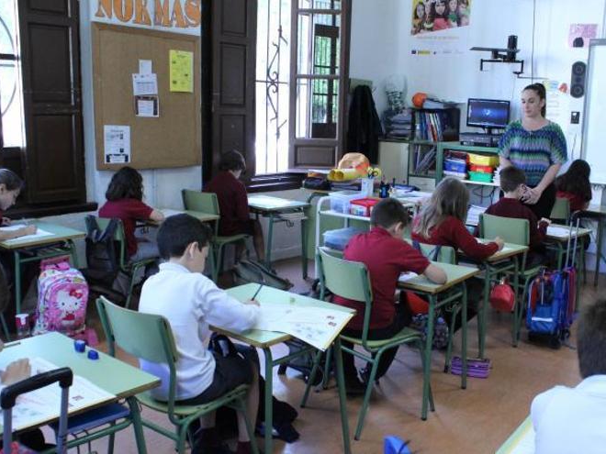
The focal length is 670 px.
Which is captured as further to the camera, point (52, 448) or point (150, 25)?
point (150, 25)

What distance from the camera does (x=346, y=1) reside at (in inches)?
251

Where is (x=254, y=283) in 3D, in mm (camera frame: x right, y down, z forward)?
(-218, 259, 3061)

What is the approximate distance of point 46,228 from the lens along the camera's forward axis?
14.4ft

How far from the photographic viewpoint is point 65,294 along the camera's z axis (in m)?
3.92

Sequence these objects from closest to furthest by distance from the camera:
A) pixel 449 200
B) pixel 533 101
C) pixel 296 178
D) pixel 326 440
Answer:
pixel 326 440 → pixel 449 200 → pixel 533 101 → pixel 296 178

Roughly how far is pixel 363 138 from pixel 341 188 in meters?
1.56

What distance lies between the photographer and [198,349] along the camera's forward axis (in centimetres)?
238

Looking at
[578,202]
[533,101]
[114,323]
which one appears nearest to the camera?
[114,323]

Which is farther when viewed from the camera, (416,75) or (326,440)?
(416,75)

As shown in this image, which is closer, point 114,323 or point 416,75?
point 114,323

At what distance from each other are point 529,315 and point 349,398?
58.7 inches

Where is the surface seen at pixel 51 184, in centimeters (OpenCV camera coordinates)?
(-181, -31, 493)

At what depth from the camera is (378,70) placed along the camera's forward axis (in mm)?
7498

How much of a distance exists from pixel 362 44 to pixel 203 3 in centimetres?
213

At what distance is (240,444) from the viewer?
8.89ft

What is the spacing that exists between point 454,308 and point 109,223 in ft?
7.64

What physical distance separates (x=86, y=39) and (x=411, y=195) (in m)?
2.83

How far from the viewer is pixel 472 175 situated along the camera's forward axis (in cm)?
671

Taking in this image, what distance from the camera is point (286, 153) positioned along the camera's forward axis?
6838mm

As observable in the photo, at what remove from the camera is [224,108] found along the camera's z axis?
5.93 m

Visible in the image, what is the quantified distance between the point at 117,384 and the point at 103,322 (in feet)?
1.92

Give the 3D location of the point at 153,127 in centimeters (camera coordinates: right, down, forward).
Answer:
(-119, -80, 541)
